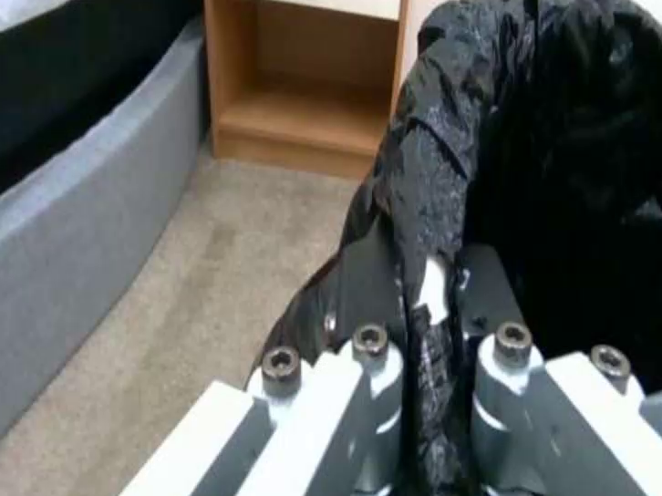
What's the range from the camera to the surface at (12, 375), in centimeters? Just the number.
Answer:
54.8
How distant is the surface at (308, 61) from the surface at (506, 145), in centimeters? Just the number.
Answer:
110.8
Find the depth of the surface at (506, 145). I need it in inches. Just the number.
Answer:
6.7
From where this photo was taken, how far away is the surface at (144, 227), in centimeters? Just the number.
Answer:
75.6
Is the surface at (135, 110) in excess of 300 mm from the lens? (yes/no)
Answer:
yes
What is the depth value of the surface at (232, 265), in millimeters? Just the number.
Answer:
783
